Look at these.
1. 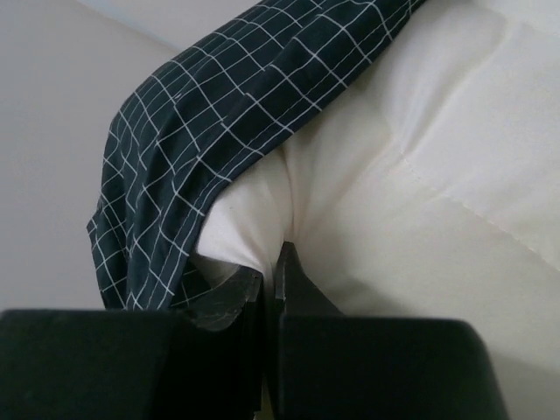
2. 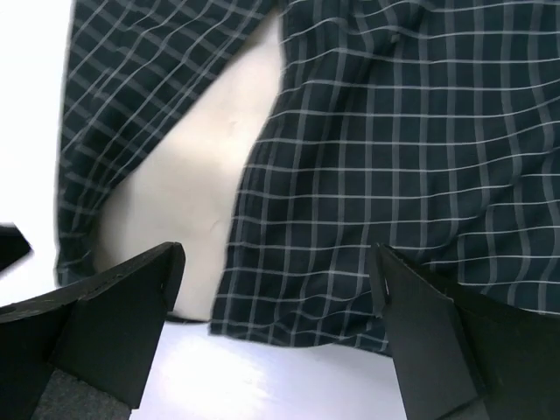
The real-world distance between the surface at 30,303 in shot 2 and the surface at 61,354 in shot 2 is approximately 1.9 cm.
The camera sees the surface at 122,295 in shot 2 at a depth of 10.2 cm.
